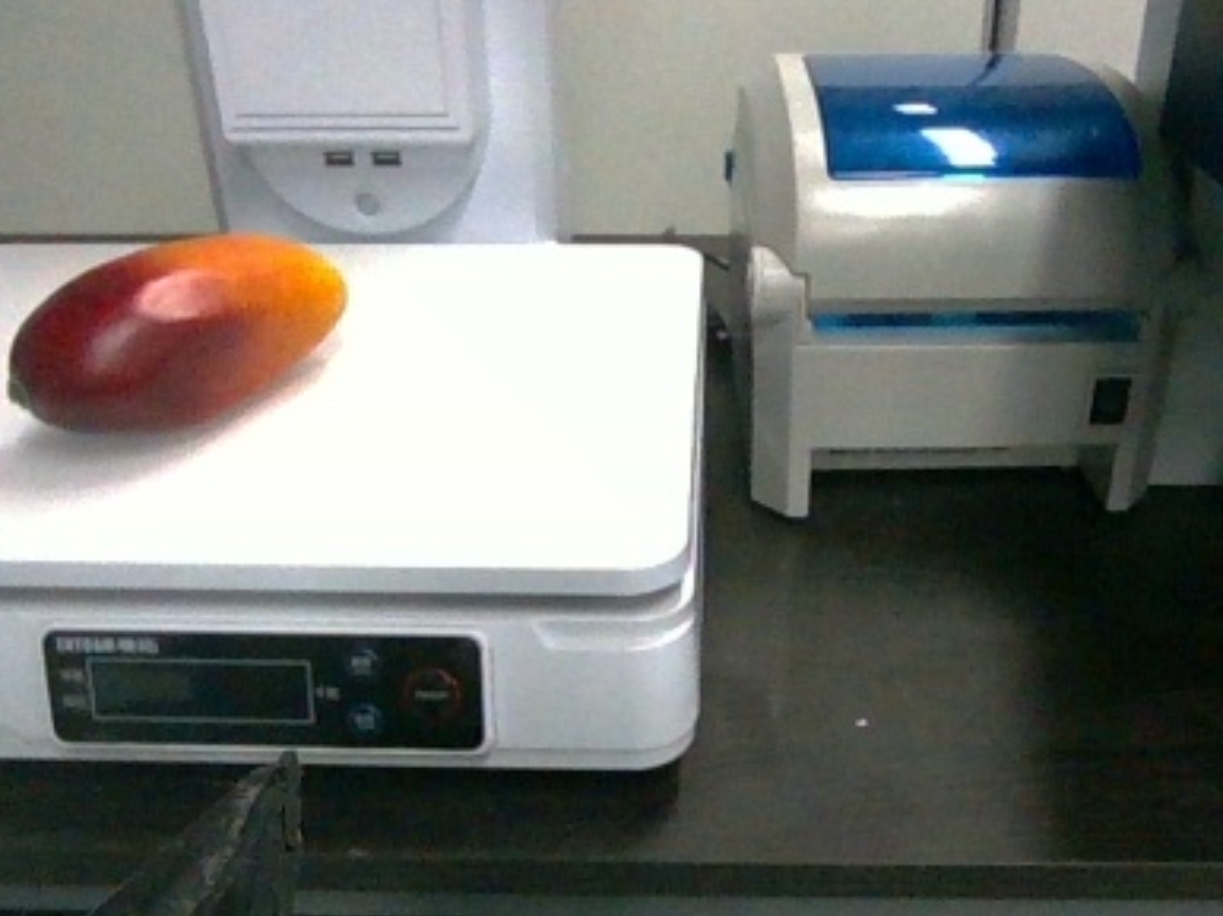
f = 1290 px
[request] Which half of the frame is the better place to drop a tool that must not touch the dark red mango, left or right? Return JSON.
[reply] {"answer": "right"}
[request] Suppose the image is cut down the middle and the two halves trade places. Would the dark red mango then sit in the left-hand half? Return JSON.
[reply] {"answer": "no"}
